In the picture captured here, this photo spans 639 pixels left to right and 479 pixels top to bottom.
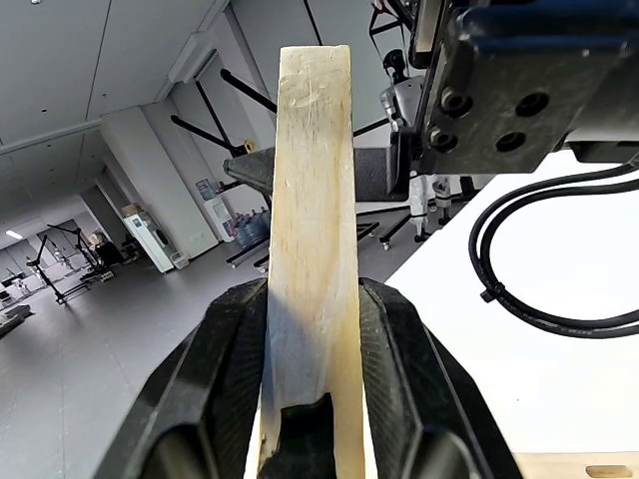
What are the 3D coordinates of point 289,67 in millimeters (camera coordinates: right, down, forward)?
(-11, -73, 115)

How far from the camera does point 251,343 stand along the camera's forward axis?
0.241ft

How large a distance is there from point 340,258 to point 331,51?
86 mm

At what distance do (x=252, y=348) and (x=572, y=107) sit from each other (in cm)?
9.2

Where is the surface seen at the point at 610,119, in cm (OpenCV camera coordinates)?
(7.5, -3.7, 7.8)

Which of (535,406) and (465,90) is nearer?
(465,90)

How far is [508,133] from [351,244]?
1.95 inches

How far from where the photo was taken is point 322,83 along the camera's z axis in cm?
11.3

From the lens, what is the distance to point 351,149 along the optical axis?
0.342 ft

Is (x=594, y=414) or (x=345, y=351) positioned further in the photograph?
(x=594, y=414)

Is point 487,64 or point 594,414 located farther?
point 594,414

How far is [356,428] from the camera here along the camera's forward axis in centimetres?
7.9

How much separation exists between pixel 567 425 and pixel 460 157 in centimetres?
35.0

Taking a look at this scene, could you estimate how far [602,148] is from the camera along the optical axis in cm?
9.6

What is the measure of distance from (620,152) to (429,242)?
661mm

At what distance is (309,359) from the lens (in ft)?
0.273

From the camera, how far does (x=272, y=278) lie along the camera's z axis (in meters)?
0.090

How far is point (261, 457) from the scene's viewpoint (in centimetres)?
7.3

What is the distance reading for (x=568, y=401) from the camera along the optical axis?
315 millimetres

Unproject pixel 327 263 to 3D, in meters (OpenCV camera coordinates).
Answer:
(0.003, 0.001, 0.092)

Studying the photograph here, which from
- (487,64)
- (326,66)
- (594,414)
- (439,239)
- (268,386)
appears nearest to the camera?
(487,64)

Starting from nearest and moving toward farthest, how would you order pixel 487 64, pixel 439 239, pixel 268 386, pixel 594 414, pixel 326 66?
1. pixel 487 64
2. pixel 268 386
3. pixel 326 66
4. pixel 594 414
5. pixel 439 239

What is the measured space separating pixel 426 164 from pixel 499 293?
111 millimetres
